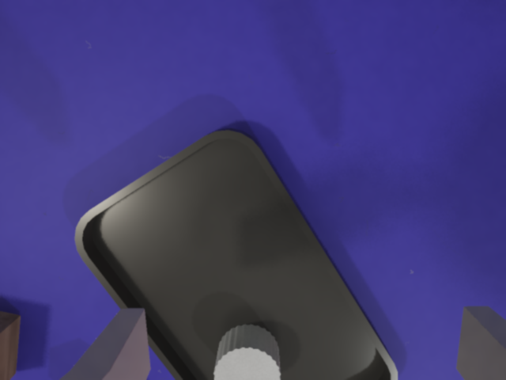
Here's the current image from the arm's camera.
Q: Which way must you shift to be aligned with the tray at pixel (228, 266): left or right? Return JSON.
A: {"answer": "left"}
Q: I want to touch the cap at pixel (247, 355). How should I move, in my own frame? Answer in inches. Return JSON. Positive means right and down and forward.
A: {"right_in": -0.6, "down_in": 1.2, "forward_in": 1.4}
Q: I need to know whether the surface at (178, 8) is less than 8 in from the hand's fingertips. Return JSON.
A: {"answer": true}
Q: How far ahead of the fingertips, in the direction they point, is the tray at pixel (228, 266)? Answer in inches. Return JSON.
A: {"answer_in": 2.0}
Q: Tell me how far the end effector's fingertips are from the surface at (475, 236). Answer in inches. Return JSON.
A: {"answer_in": 3.7}
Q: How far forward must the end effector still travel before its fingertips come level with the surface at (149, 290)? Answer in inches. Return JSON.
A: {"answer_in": 2.0}
